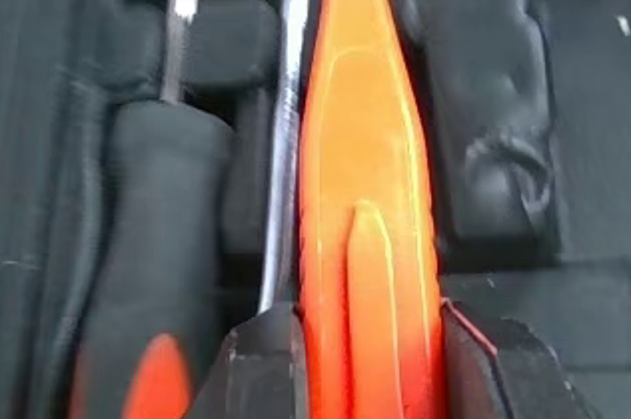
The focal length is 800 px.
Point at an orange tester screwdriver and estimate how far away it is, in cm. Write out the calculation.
Position in the image: (364, 204)
Edge pixels: (300, 261), (436, 255)
Size in the image = sqrt((436 - 300)^2 + (261 - 255)^2) = 136 px
Actual size: about 1.6 cm
Distance = focal length * actual size / size in the image = 800 * 1.6 / 136 = 9.4 cm
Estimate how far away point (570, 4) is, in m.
0.14
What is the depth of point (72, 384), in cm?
12.5
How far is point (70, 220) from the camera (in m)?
0.13
